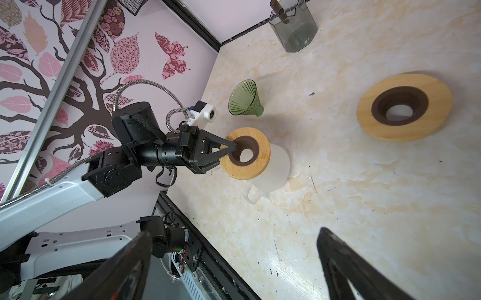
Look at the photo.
Seen from the wrist camera, if the arm fetches the frosted white cup and brings it back to the gripper's starting point, is the trip back a move to the left? Answer in JSON.
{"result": "yes"}
Hand placement for shoving the frosted white cup away from the gripper: right or left side of it, from the camera's view? Answer in JSON.
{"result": "left"}
